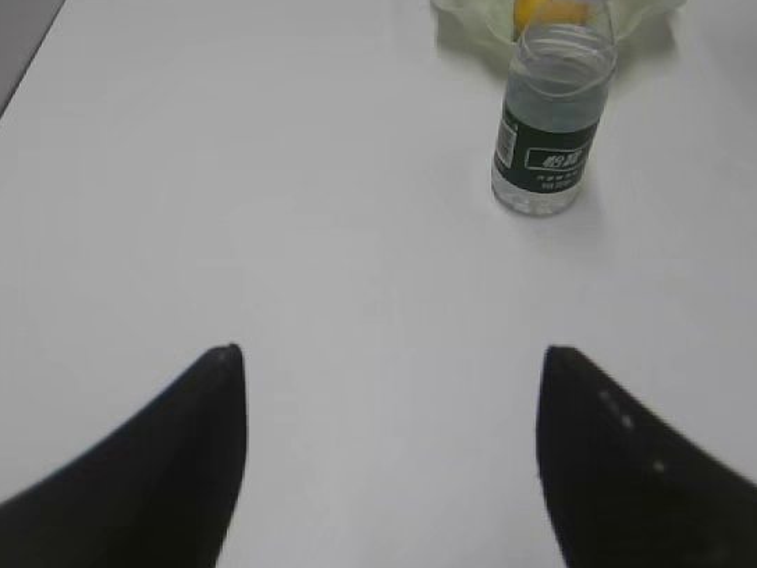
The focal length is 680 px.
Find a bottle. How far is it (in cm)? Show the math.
Location: (564, 56)
Edge pixels: (511, 64), (607, 89)
Apparent span = sqrt((607 - 511)**2 + (89 - 64)**2) = 99 px
Physical span ~ 5.4 cm
Distance from the camera = focal length * physical span / apparent span = 680 * 5.4 / 99 = 37.1 cm
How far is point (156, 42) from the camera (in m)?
0.59
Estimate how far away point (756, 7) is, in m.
0.60
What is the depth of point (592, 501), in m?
0.09
